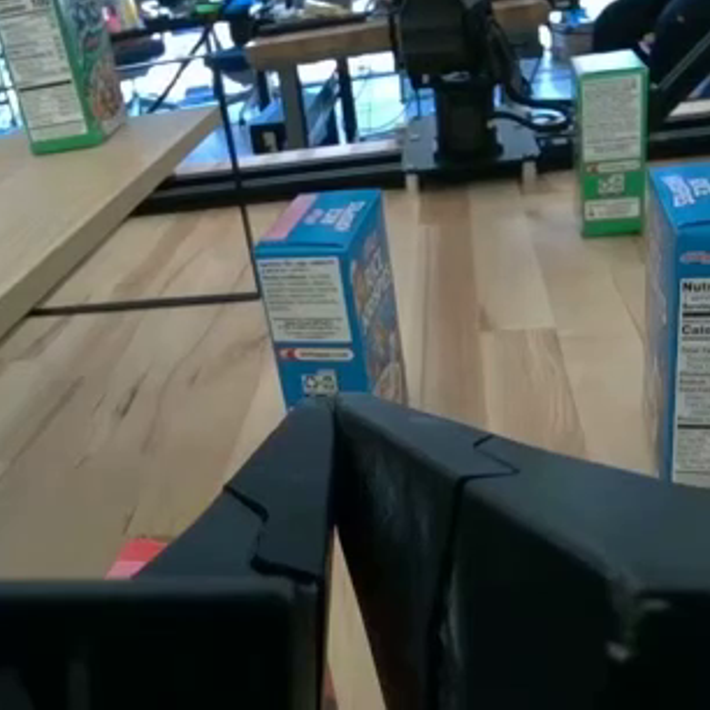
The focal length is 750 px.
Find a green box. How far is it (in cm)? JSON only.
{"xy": [42, 8], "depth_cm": 41.9}
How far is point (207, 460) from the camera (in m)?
0.402
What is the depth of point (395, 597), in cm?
7.1
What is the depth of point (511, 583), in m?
0.048
